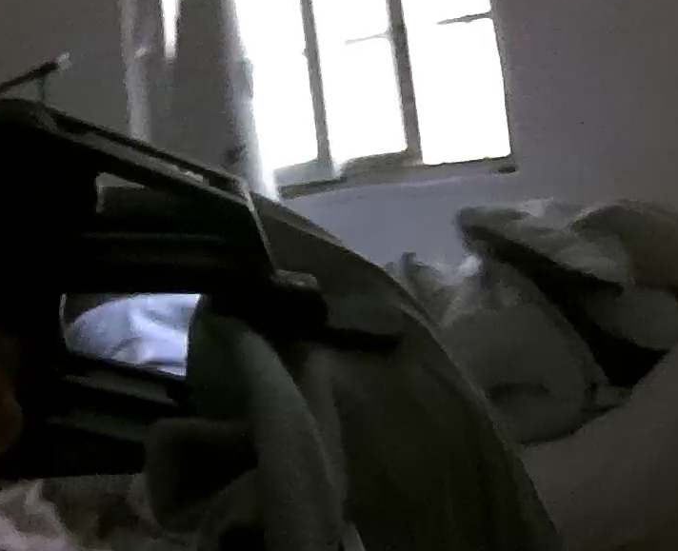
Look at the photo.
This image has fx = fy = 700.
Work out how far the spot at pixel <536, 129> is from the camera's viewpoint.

125.8 centimetres

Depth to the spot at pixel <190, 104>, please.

153.3 centimetres

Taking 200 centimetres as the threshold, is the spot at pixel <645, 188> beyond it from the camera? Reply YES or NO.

NO

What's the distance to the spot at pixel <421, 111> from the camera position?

149.2 centimetres

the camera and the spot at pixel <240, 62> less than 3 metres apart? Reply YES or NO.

YES

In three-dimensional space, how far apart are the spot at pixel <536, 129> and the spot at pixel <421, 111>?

30.8 centimetres

